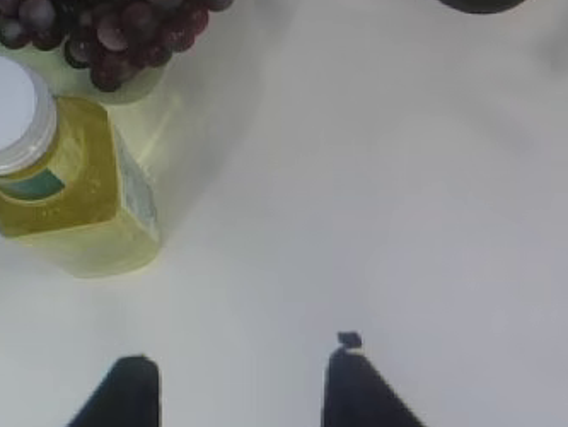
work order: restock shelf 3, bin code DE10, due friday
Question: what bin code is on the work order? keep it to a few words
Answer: bin code DE10

Question: Estimate depth: the point at (507,9). (Unit: inches)
Answer: The z-distance from the camera to the point at (507,9) is 19.9 inches.

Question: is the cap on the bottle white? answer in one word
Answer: yes

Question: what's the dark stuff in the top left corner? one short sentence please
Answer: it's a bunch of dark red grapes.

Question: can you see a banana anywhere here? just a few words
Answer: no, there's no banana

Question: Which is closer to the camera if you compare the point at (359,330) and the bottle located at (70,187)?
Answer: Between the point at (359,330) and the bottle located at (70,187), the lens is nearest to the bottle located at (70,187).

Question: how far away is the point at (355,202) from the camera in this shot
(Unit: inches)
Answer: The depth of the point at (355,202) is 19.0 inches.

